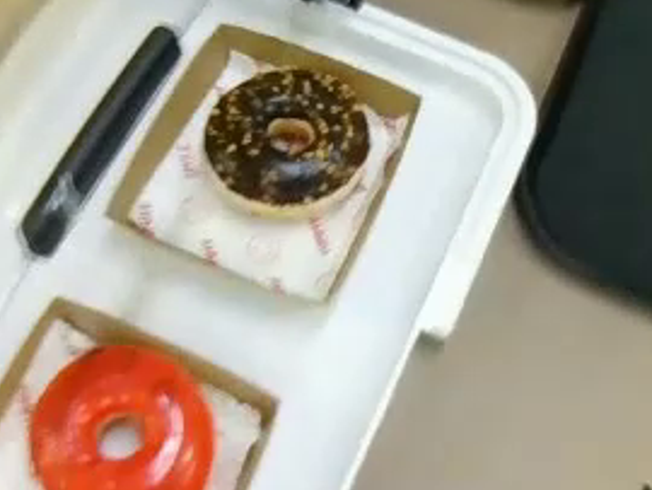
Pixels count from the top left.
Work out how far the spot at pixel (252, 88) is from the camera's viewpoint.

0.486 meters.

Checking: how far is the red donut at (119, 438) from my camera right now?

0.422 meters.

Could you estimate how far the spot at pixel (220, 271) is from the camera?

0.460 meters.

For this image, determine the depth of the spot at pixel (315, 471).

0.431 meters.

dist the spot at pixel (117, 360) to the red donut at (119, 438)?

0.041 meters.

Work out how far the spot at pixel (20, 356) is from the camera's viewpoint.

0.421 meters.

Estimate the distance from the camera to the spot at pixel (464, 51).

0.515 meters.

